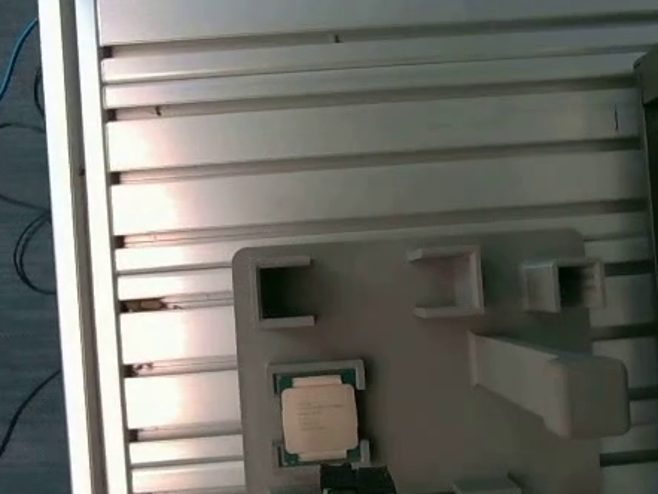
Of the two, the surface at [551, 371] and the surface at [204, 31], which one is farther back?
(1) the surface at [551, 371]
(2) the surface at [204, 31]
(2)
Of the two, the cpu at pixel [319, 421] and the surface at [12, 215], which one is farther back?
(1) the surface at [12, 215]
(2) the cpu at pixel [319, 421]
(1)
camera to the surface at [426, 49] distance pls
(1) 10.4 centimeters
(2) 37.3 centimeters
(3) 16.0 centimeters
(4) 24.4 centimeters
(2)
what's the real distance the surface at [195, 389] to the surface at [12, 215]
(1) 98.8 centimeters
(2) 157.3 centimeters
(1)
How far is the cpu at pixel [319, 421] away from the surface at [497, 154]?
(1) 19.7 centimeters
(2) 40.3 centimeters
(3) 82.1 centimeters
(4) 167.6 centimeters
(1)
